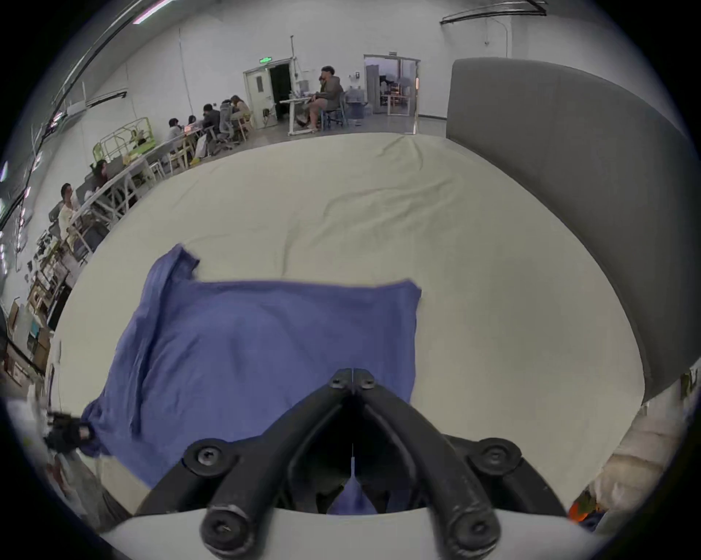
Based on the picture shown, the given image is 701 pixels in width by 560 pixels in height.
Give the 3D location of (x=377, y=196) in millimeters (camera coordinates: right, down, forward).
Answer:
(62, -189, 444)

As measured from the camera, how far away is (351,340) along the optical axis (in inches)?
9.17

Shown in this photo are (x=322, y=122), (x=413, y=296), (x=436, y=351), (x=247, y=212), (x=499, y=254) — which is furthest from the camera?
(x=322, y=122)

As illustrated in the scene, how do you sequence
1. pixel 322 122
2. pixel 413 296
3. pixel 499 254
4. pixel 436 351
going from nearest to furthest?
pixel 436 351
pixel 413 296
pixel 499 254
pixel 322 122

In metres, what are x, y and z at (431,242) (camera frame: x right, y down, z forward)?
(0.140, -0.065, 0.337)

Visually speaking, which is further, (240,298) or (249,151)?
(249,151)

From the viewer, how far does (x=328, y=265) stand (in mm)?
312

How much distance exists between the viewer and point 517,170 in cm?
52.4

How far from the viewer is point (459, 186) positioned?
0.482 metres

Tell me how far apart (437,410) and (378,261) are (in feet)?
0.717

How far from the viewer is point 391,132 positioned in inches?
130.64

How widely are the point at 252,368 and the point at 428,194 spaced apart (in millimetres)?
494

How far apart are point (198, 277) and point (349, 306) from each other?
0.282 m

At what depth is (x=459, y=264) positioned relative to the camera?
30.2 cm

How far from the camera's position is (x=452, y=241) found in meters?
0.338

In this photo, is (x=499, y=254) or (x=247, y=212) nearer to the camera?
(x=499, y=254)

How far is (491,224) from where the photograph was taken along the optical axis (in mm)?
371

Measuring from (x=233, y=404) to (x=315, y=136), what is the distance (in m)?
4.083

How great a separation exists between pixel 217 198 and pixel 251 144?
417.6 cm

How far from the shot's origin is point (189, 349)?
22.2 cm

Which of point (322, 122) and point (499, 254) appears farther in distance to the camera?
point (322, 122)

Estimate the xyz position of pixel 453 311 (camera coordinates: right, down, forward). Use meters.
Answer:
(0.136, 0.042, 0.250)

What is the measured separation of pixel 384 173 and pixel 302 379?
21.59 inches
